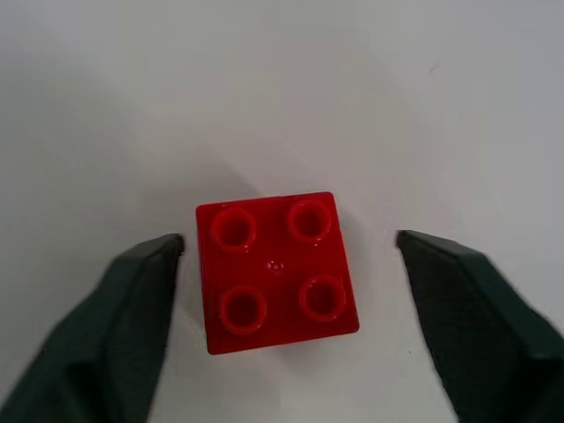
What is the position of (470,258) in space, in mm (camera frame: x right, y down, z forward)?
(39, 10, 75)

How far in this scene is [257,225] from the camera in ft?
0.30

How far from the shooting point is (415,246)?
0.295ft

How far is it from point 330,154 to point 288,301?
6.1 cm

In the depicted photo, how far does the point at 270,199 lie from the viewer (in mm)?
93

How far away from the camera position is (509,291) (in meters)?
0.07

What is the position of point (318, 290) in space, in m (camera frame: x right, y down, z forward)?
(0.009, 0.019, 0.087)

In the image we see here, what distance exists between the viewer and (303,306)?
0.08m

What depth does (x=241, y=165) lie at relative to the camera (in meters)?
0.12

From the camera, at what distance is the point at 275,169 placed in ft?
0.41

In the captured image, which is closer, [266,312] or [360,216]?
[266,312]

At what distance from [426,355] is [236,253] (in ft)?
0.16

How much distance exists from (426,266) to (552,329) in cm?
2.7

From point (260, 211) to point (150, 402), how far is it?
4.8cm

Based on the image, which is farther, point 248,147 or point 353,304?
point 248,147

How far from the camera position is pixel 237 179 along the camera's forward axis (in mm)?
121

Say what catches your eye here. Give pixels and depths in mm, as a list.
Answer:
- red cube [276, 270]: 88 mm
